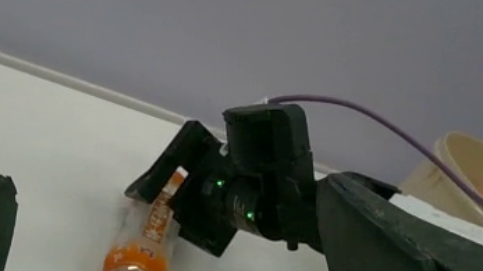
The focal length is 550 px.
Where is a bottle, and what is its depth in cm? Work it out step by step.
Position in the image: (135, 264)
Endpoints: (114, 243), (170, 256)
Size in the image = sqrt((170 - 114)^2 + (256 - 243)^2) = 57 px
True size ≈ 5.7 cm
Depth = focal length * true size / size in the image = 550 * 5.7 / 57 = 55.0 cm
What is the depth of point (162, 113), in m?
0.866
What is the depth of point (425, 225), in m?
0.104
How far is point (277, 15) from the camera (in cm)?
80.6
